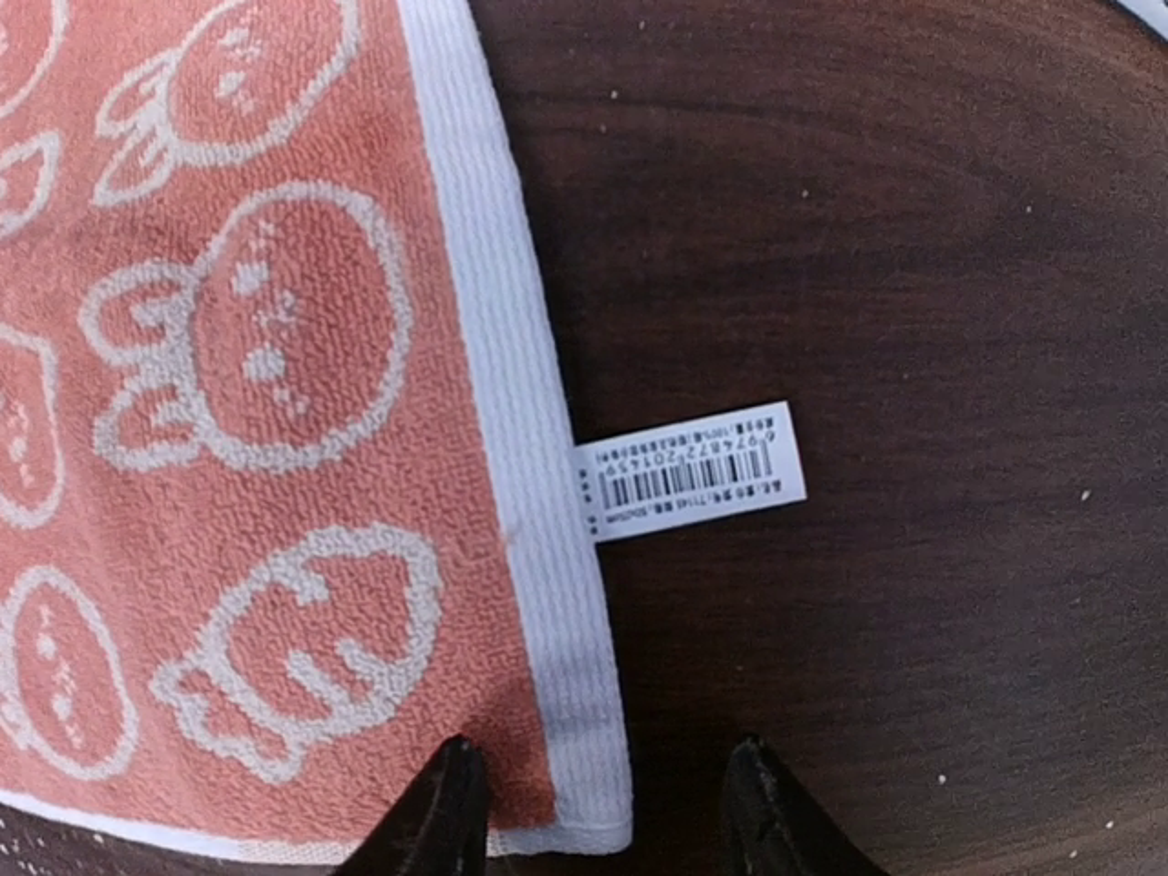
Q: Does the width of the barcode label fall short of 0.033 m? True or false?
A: True
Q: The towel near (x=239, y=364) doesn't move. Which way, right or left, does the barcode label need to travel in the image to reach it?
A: Left
